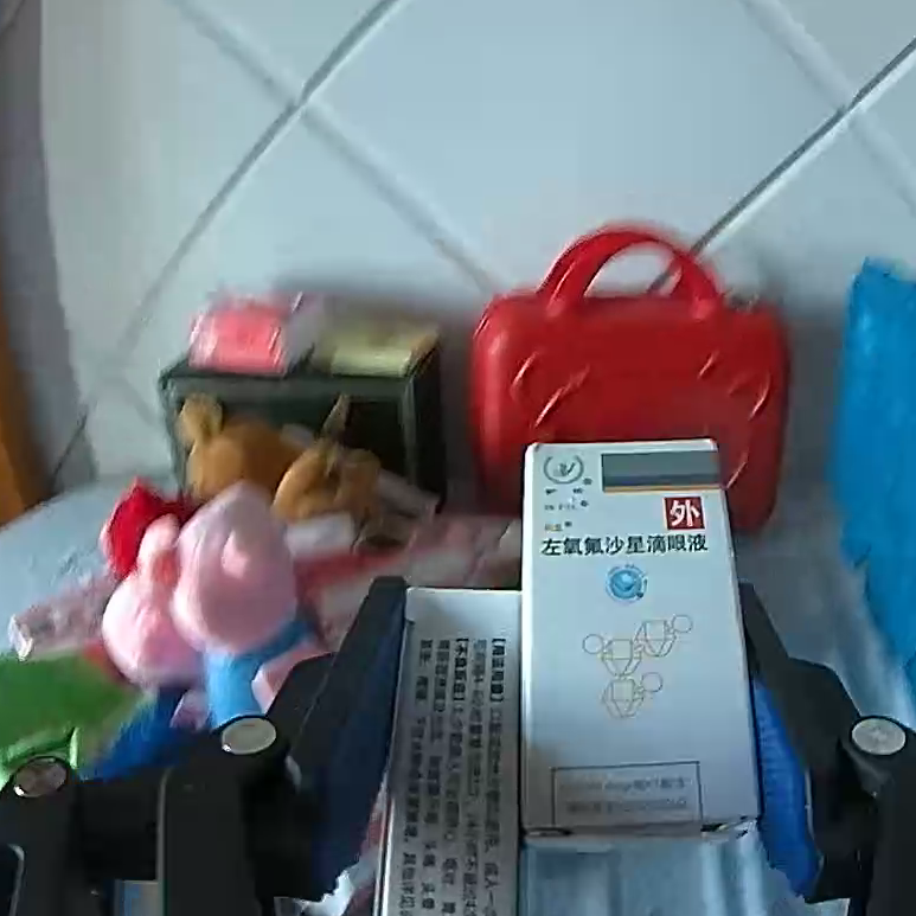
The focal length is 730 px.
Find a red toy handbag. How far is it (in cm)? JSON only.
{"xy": [631, 380], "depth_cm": 62.7}
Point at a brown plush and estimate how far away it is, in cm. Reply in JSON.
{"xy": [275, 463], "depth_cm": 57.3}
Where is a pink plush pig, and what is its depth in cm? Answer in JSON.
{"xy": [216, 594], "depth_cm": 38.4}
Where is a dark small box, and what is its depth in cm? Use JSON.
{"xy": [311, 392], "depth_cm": 63.8}
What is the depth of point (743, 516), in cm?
67.1
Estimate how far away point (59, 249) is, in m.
0.728
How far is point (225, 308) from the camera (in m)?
0.660
